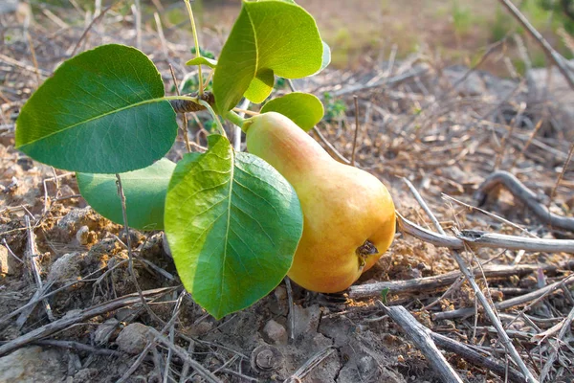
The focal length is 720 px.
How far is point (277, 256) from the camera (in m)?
0.314
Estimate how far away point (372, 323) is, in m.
0.366
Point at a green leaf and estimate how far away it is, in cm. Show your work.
Position in the image: (230, 227)
Opposite edges: (222, 137), (237, 309)
Size in pixels = sqrt((237 - 222)^2 + (309 - 137)^2) = 173 px
Real size ≈ 7.5 cm
Distance = focal length * real size / size in pixels = 720 * 7.5 / 173 = 31.2 cm
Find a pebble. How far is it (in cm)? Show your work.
Position in the image: (133, 338)
Opposite edges: (121, 349), (145, 326)
Size in pixels = sqrt((145 - 121)^2 + (349 - 326)^2) = 33 px
Real size ≈ 1.6 cm
Distance = focal length * real size / size in pixels = 720 * 1.6 / 33 = 34.9 cm
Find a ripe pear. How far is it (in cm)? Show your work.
Position in the image: (325, 206)
Opposite edges: (272, 112), (364, 271)
Size in pixels = sqrt((364 - 272)^2 + (271 - 112)^2) = 184 px
Real size ≈ 8.7 cm
Distance = focal length * real size / size in pixels = 720 * 8.7 / 184 = 34.0 cm
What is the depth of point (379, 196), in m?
0.345
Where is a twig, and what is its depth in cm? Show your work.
Position in the image: (446, 279)
Opposite edges: (348, 292), (572, 263)
Size in pixels = sqrt((572 - 348)^2 + (292 - 263)^2) = 226 px
Real size ≈ 12.1 cm
Distance = focal length * real size / size in pixels = 720 * 12.1 / 226 = 38.5 cm
